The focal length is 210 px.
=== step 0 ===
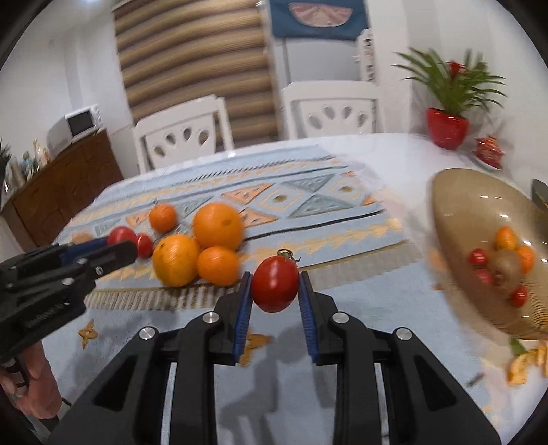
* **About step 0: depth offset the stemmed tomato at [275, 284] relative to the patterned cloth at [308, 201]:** -182 mm
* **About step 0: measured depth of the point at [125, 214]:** 343 mm
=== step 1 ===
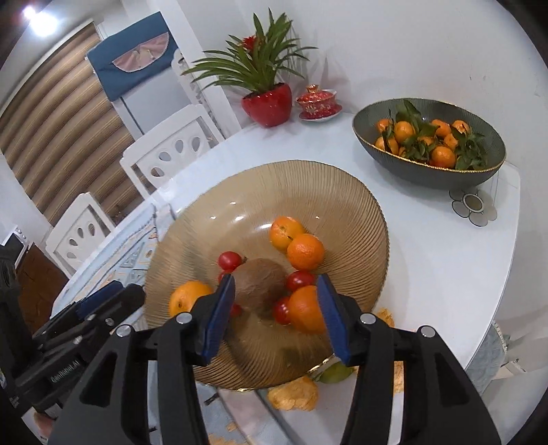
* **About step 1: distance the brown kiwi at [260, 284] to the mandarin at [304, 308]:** 56 mm
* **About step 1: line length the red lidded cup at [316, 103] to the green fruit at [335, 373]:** 532 mm
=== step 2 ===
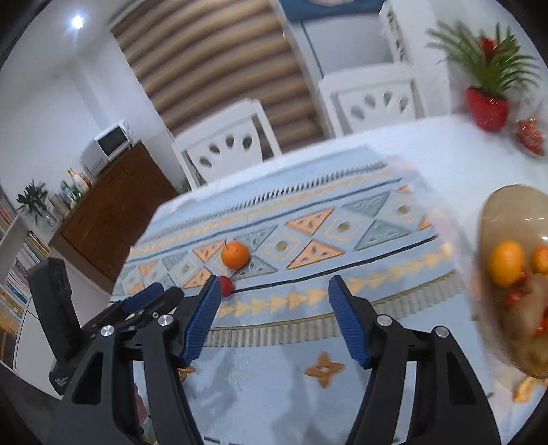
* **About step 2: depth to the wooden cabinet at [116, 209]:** 1207 mm
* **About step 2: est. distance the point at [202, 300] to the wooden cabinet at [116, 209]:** 1569 mm
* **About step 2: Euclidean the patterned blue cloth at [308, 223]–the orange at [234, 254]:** 128 mm
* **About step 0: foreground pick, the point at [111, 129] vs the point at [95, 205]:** the point at [95, 205]
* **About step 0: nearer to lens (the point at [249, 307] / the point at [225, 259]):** the point at [249, 307]
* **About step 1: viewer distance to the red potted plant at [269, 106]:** 525 mm
